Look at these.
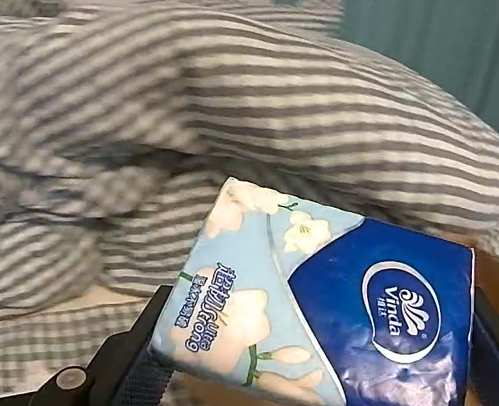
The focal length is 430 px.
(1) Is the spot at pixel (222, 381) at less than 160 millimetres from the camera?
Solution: Yep.
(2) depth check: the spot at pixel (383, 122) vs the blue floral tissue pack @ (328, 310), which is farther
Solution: The spot at pixel (383, 122).
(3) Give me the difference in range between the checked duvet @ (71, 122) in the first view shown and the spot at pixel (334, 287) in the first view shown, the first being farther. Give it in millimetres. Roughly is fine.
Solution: Approximately 283 millimetres.
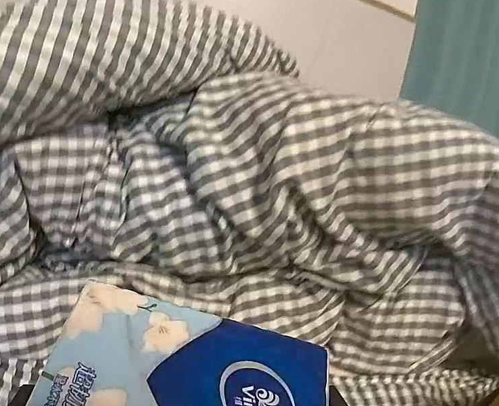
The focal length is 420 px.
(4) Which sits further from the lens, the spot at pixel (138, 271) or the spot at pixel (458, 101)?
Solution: The spot at pixel (458, 101).
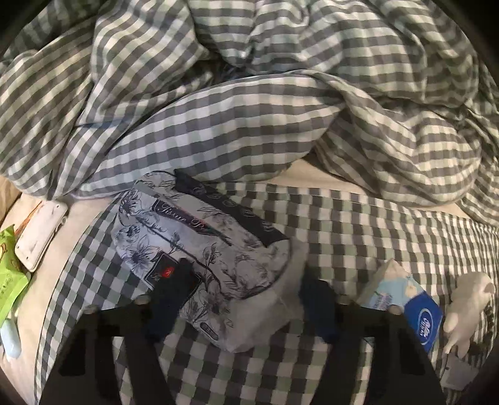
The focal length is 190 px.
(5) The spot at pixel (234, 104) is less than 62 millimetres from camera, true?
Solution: Nope.
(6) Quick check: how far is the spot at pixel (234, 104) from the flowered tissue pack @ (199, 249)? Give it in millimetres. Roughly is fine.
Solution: Approximately 107 millimetres.
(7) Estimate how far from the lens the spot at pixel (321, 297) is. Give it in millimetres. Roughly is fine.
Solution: Approximately 80 millimetres.
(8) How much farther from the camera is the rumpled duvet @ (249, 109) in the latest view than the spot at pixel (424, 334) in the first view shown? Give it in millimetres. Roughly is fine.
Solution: 41 millimetres.
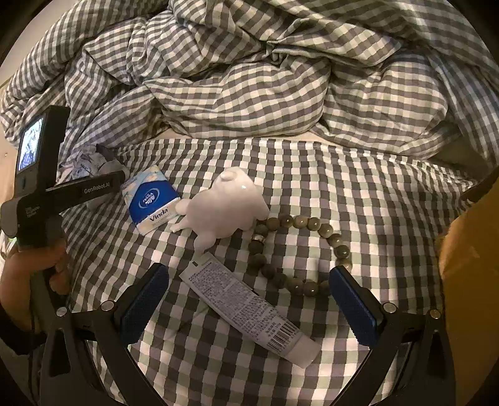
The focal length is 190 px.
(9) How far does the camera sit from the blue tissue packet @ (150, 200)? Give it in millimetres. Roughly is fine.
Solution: Approximately 169 millimetres.
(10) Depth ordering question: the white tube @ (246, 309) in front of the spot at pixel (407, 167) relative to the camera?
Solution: Yep.
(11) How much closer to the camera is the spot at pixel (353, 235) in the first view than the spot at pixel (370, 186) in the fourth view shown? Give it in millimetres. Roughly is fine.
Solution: 71 millimetres.
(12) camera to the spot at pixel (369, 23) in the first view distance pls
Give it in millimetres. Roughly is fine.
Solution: Approximately 1496 millimetres.
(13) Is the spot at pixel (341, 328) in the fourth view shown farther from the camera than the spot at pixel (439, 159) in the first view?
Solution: Nope.
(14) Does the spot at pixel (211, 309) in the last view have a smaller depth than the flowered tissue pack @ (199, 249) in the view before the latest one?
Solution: Nope.
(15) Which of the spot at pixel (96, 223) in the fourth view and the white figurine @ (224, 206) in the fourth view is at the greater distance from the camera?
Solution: The spot at pixel (96, 223) in the fourth view.
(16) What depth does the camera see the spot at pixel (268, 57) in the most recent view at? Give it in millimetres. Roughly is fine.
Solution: Approximately 188 millimetres.
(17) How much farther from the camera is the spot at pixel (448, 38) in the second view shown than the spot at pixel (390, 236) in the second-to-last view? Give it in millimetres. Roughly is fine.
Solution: 1229 millimetres.
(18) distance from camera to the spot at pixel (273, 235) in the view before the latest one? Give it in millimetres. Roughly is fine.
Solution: Approximately 107 millimetres.
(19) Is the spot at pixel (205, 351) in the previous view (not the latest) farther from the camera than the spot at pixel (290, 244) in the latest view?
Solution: Nope.
